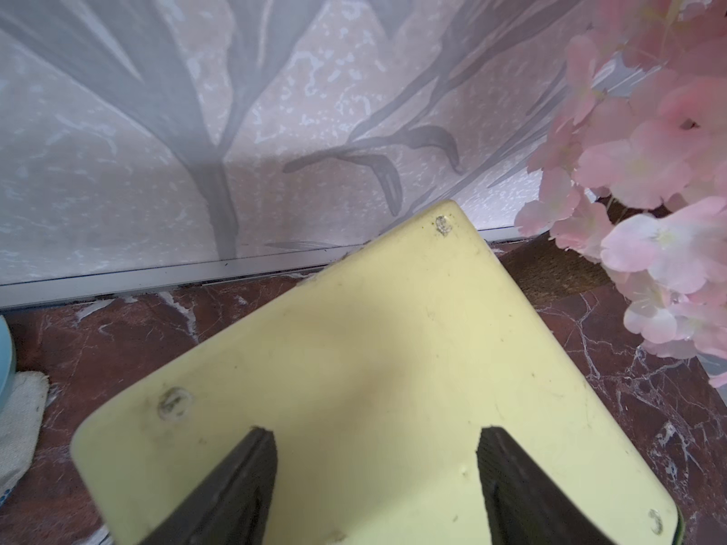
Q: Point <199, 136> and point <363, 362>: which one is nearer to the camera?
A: Point <363, 362>.
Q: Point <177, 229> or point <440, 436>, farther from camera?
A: Point <177, 229>.
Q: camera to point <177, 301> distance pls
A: Roughly 0.327 meters.
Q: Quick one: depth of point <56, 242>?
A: Roughly 0.282 meters.
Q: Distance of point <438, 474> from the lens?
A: Roughly 0.112 meters.
